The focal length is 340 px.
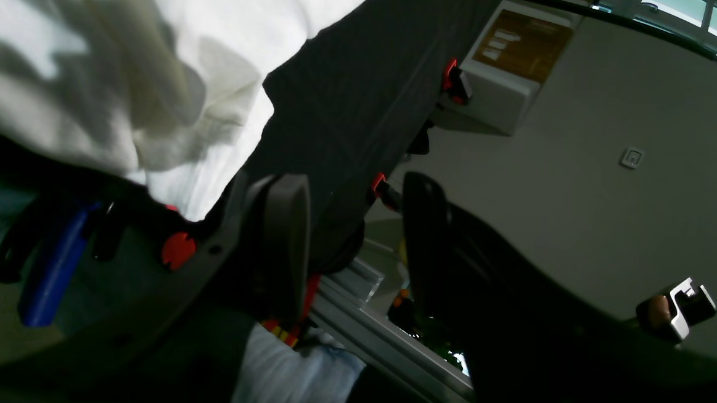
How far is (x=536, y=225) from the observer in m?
1.739

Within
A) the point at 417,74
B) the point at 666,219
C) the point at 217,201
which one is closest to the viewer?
the point at 217,201

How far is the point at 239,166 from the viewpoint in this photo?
0.653 feet

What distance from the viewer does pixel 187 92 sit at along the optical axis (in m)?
0.134

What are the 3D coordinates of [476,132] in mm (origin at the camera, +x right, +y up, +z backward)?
(689, 400, -1987)

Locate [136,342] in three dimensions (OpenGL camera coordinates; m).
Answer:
(-0.035, -0.022, -0.052)

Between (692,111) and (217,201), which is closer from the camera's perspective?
(217,201)

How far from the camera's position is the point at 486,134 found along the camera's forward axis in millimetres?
1960

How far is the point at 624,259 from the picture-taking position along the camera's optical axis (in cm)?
158.2

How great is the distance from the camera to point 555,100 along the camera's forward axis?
1867mm

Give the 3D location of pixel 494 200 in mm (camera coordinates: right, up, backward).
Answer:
(736, 4, -1845)

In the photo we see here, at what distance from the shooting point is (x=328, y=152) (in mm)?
360

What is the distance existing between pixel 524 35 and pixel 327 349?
1939mm

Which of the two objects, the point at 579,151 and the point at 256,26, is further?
the point at 579,151

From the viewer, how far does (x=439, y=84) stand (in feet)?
1.874

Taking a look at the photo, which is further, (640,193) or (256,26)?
(640,193)

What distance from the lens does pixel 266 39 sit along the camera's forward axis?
151mm

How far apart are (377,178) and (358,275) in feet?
0.536

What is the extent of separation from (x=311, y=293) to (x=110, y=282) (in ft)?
1.182

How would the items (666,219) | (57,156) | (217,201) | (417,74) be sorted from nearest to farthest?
(57,156), (217,201), (417,74), (666,219)

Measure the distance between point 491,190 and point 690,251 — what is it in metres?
0.870

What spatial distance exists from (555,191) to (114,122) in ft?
6.440

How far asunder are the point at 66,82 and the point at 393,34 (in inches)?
11.82
